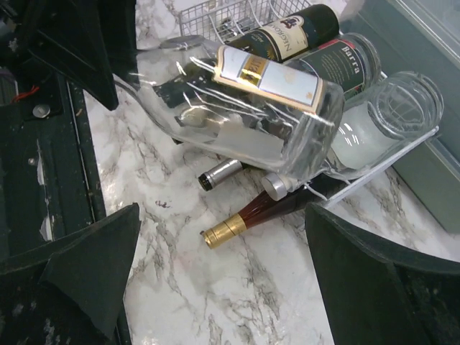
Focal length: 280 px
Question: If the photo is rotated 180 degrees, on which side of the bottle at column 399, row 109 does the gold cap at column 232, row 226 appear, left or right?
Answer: right

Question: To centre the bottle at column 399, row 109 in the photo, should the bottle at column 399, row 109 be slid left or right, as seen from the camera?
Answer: left

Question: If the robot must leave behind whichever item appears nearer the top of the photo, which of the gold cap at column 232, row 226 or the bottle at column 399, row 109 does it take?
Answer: the gold cap

